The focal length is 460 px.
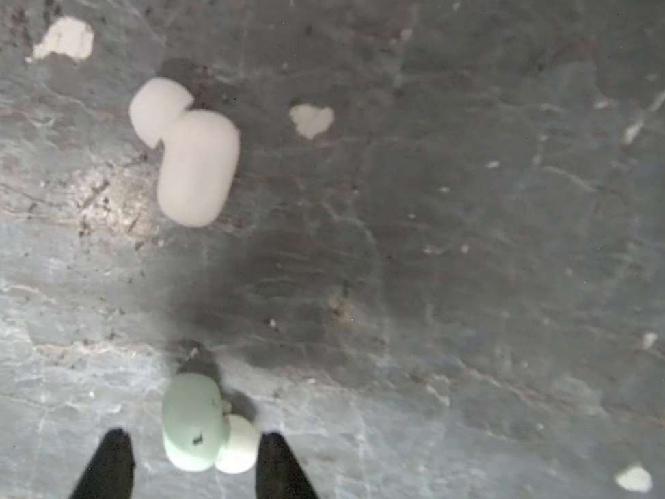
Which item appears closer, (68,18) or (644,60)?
(68,18)

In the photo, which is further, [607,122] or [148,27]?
[607,122]

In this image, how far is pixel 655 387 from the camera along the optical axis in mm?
129

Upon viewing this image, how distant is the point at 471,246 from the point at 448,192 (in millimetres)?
13

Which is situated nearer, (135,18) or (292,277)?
(135,18)

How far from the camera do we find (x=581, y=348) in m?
0.123

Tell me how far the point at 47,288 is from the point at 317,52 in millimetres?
81

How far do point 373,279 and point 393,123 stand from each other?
33 mm

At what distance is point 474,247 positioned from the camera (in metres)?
0.109

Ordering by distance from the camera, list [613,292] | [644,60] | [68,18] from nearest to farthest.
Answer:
[68,18] < [644,60] < [613,292]

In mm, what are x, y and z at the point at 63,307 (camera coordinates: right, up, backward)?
(-66, -14, -103)

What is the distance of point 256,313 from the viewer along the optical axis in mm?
110

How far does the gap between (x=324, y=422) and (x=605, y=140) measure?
0.083 metres

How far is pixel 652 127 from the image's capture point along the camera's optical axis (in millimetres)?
103

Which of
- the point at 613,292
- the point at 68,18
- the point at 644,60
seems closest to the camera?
the point at 68,18

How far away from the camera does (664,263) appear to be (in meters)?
0.116

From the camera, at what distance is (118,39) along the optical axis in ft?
0.261

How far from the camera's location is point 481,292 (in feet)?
0.374

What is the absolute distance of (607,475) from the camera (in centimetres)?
13.9

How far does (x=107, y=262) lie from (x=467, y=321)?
8.2cm

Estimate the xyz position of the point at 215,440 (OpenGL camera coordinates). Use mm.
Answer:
(-28, -41, -108)

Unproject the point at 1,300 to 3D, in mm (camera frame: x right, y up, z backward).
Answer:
(-82, -13, -100)

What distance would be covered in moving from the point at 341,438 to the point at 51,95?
105 mm
